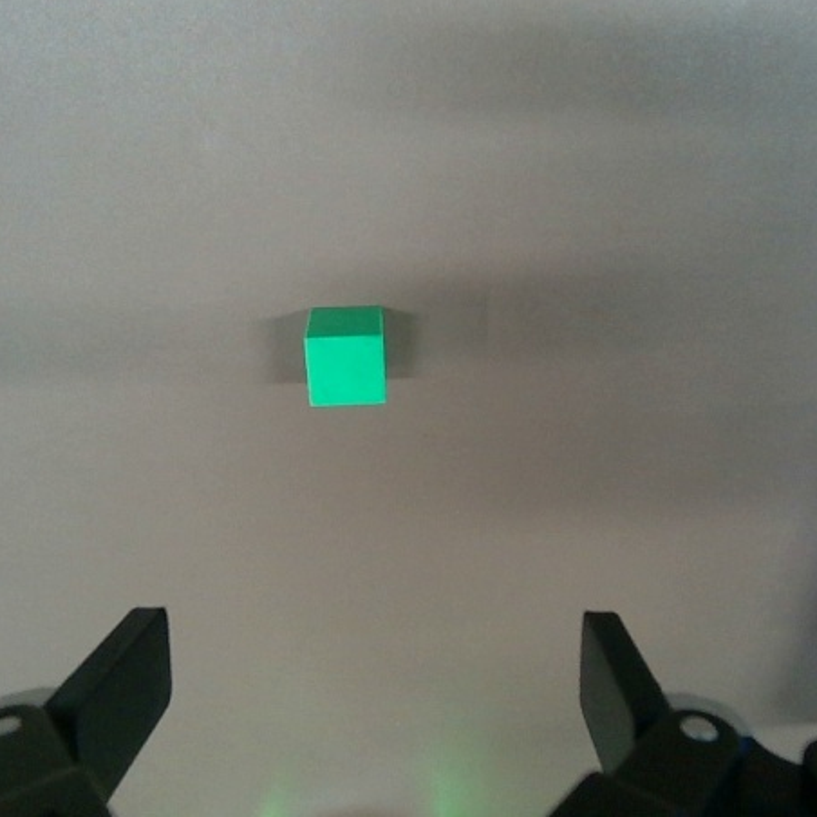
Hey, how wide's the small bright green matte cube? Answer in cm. 3.4 cm
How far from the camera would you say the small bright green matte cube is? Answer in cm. 29.9 cm
